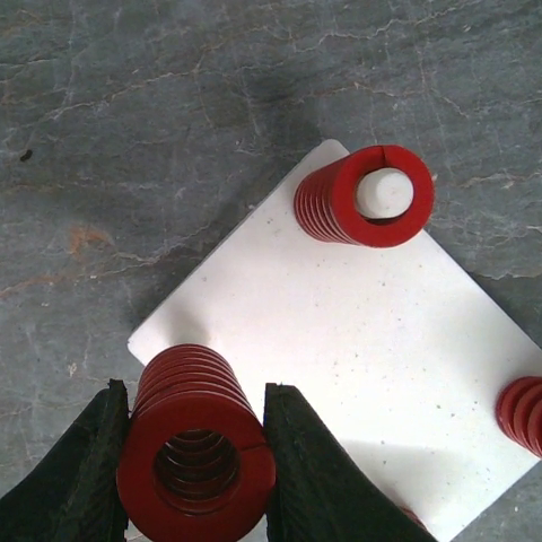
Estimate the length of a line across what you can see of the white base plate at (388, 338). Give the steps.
True size ≈ 16.0 cm
Edges: (226, 239), (493, 500)
Apparent size = sqrt((493 - 226)^2 + (500 - 239)^2) = 373 px
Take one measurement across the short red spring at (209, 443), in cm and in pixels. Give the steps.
True size ≈ 2.7 cm
Edges: (125, 443), (265, 443)
Apparent size = 265 - 125 = 140 px
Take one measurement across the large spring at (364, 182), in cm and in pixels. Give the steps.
True size ≈ 2.7 cm
Edges: (364, 149), (364, 244)
Apparent size = 244 - 149 = 95 px
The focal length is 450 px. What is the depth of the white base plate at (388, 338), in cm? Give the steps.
Depth = focal length * true size / apparent size = 450 * 16.0 / 373 = 19.3 cm
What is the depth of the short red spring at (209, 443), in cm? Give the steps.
Depth = focal length * true size / apparent size = 450 * 2.7 / 140 = 8.7 cm
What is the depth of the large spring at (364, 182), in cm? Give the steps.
Depth = focal length * true size / apparent size = 450 * 2.7 / 95 = 12.8 cm
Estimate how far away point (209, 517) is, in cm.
8.5
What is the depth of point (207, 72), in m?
0.188
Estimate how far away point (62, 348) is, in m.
0.202
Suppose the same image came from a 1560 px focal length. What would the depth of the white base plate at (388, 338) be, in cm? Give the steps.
Depth = focal length * true size / apparent size = 1560 * 16.0 / 373 = 66.9 cm
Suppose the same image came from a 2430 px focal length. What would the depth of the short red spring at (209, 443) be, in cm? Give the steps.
Depth = focal length * true size / apparent size = 2430 * 2.7 / 140 = 46.9 cm
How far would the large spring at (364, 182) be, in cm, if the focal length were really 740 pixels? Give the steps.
Depth = focal length * true size / apparent size = 740 * 2.7 / 95 = 21.0 cm
